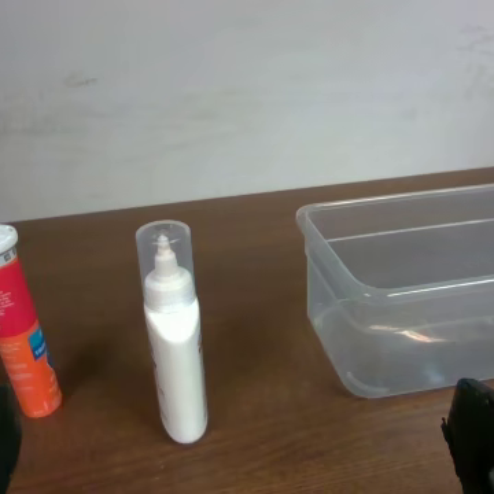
3D dist the white bottle at pixel column 170, row 294 to the container at pixel column 485, row 281:
0.187 m
camera-to-white bottle at pixel column 170, row 294 distance:
0.239 m
the white bottle at pixel column 170, row 294 measured width:
0.028 m
depth of the container at pixel column 485, row 281:
0.267 m
